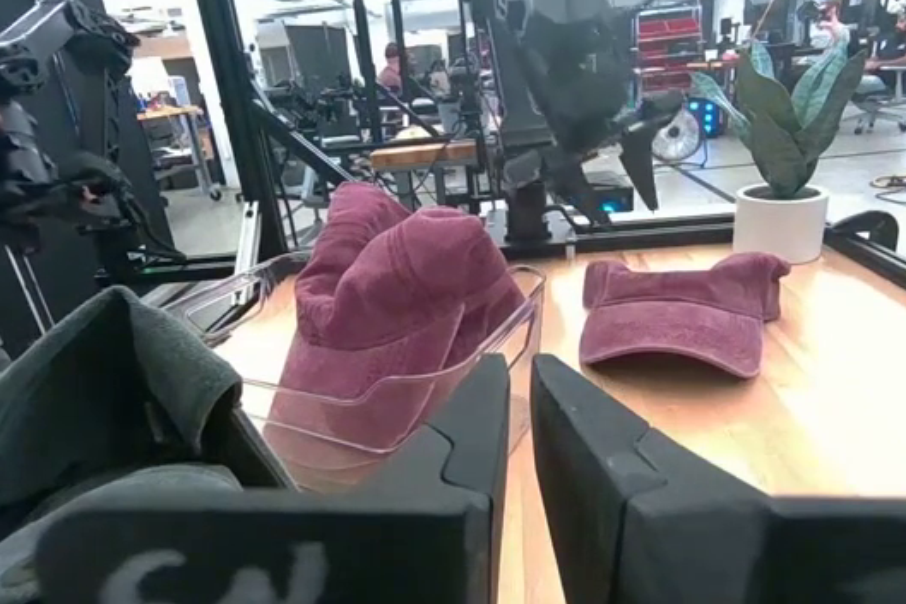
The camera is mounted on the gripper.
if the hand moves 800 mm straight ahead, does it still fall short of the hat located at x=685, y=313

No.

So is the hat located at x=685, y=313 left of the fingers, or right of them?

right

